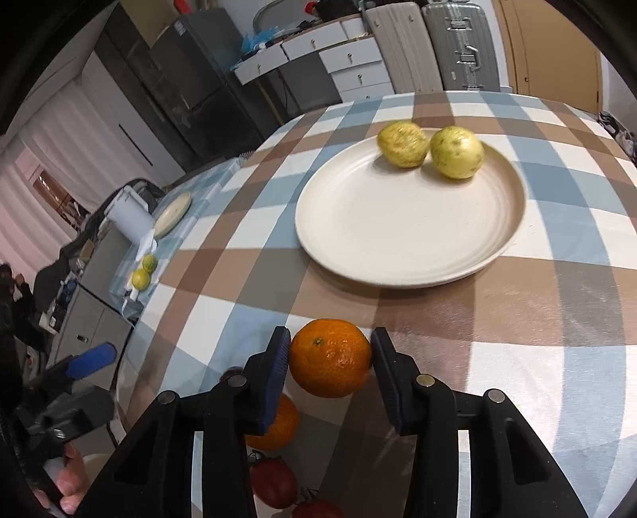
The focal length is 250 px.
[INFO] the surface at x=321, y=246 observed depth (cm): 19.1
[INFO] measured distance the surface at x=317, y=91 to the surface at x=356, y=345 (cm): 218.1
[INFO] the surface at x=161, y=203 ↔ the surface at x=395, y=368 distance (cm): 130.1
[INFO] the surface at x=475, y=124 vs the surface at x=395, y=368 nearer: surface at x=395, y=368
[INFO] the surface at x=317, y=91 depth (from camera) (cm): 161.5
